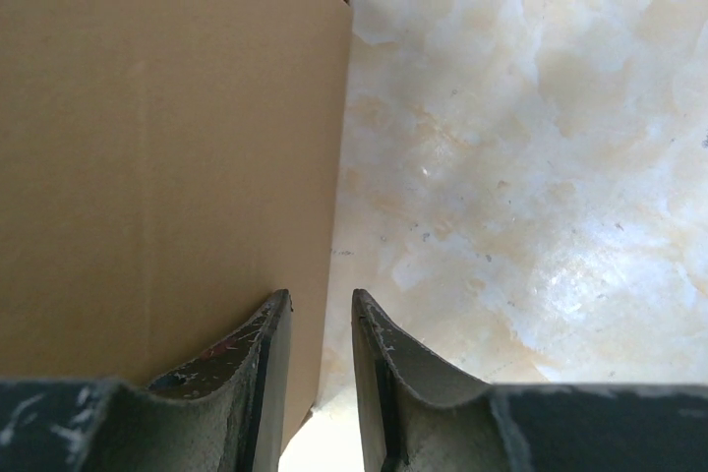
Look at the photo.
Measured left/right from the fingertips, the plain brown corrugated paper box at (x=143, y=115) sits 3.3 cm left.
